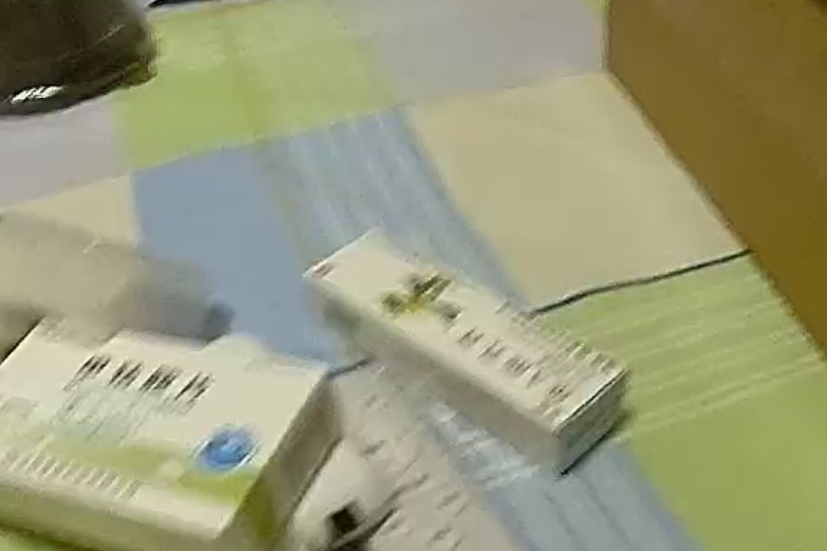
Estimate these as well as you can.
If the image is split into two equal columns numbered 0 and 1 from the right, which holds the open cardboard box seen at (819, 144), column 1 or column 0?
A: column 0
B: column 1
A

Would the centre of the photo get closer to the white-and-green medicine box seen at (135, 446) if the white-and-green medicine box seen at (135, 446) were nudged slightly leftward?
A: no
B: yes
A

